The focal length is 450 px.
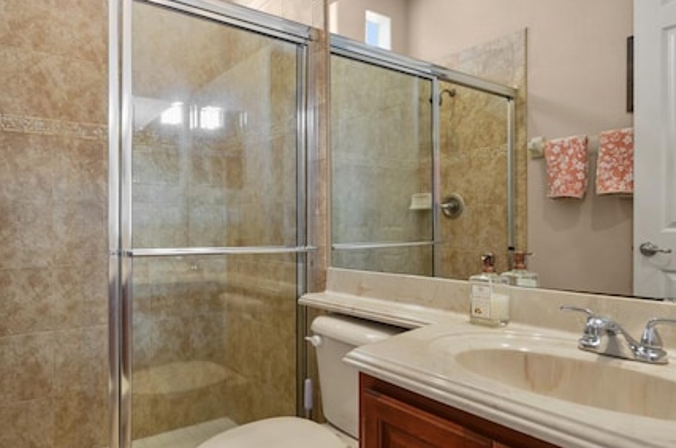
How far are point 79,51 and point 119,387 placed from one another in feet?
5.45

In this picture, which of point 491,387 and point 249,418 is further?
point 249,418

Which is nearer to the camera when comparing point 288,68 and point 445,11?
point 445,11

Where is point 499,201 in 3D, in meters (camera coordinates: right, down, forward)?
(0.47, -0.07, 1.45)

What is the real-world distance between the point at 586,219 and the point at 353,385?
0.82 meters

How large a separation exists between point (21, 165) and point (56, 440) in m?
1.36

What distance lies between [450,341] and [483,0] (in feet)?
3.43

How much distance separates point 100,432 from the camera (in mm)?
2169

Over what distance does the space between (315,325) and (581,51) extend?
1.11 m

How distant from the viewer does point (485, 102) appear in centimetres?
149

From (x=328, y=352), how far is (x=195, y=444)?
74cm

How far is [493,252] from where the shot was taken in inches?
56.8

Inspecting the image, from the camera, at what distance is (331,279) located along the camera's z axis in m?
1.94

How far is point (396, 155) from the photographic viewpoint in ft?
5.86

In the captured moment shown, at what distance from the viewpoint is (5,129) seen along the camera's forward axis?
75.8 inches

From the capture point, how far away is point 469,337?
114 centimetres

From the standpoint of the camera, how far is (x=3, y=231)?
6.32ft

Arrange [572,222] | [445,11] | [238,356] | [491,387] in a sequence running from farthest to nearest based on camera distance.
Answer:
[238,356], [445,11], [572,222], [491,387]

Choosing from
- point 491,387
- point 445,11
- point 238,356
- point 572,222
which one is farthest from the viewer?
point 238,356

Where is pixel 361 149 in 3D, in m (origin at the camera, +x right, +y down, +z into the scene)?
(0.09, -0.31, 1.90)

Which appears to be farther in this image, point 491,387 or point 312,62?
point 312,62

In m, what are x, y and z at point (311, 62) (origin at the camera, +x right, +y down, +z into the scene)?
(-0.13, -0.73, 2.06)

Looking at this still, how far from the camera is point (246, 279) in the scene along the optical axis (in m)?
1.89
